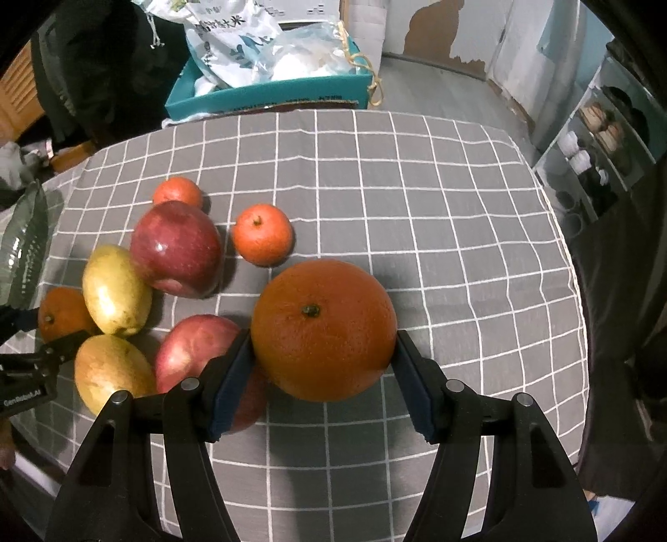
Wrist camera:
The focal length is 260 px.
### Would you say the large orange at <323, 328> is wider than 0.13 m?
No

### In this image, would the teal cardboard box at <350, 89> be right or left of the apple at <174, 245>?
right

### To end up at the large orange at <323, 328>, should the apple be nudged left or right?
right

